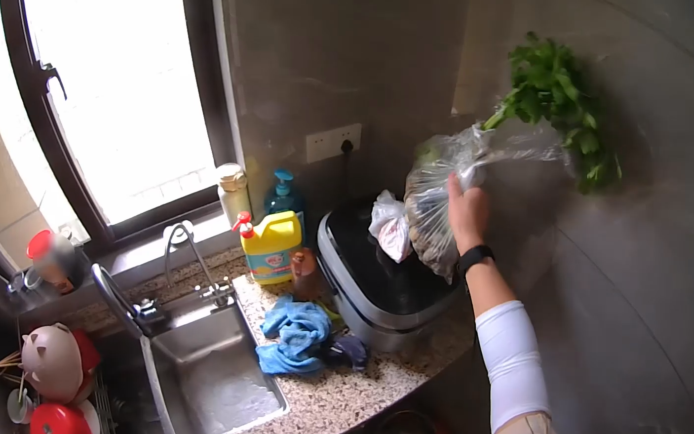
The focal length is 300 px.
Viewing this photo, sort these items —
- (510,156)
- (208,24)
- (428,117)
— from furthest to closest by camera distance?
(428,117), (208,24), (510,156)

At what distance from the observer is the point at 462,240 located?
440 millimetres

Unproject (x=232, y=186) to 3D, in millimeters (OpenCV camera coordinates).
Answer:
(-291, -80, 732)

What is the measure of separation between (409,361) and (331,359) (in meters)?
0.194

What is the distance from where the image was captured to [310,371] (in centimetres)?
62.7

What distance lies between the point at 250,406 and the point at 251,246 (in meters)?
0.499

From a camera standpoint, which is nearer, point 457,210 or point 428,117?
point 457,210

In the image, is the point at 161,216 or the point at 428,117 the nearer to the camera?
the point at 161,216

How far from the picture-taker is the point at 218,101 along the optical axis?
0.677 metres

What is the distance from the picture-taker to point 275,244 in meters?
0.715

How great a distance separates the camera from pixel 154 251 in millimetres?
752

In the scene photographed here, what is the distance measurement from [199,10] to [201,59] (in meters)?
0.130

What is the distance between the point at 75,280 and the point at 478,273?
985mm

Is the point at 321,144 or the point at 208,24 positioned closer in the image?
the point at 208,24

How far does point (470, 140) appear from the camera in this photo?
1.493 feet

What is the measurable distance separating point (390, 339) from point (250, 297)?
0.399 m

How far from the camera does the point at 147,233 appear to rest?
2.532 ft

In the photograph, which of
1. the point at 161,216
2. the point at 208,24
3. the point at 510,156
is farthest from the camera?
the point at 161,216

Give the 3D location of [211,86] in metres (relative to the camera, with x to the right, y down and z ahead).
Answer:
(-0.329, -0.329, 0.648)

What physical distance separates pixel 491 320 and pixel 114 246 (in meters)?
0.993

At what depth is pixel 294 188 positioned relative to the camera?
0.822 m

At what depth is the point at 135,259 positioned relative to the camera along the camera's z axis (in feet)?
2.344

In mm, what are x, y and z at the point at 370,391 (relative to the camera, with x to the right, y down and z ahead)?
(62, 399, 617)
